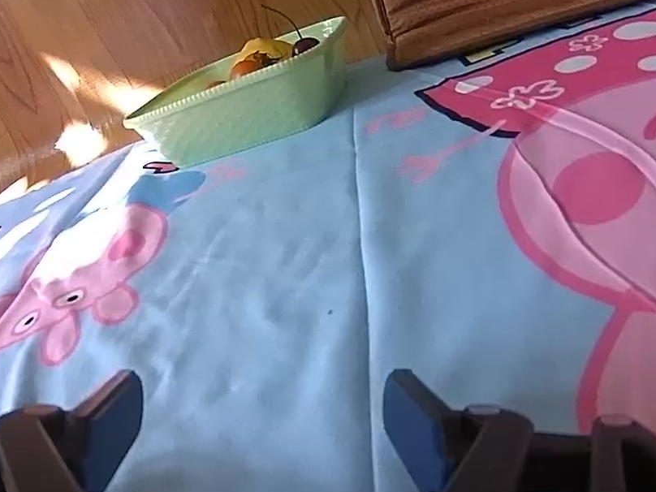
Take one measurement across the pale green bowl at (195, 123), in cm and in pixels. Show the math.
Real span ≈ 16.1 cm
Edge pixels: (146, 138), (344, 63)
Span in pixels = √((344 − 146)² + (138 − 63)²) = 212 px
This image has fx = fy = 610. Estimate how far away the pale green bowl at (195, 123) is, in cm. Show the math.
Depth = focal length × real span / span in pixels = 610 × 16.1 / 212 = 46.3 cm
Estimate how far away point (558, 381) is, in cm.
15.7
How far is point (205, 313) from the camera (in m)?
0.264
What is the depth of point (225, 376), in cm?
22.3
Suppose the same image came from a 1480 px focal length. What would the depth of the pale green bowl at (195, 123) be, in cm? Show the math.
Depth = focal length × real span / span in pixels = 1480 × 16.1 / 212 = 112.4 cm
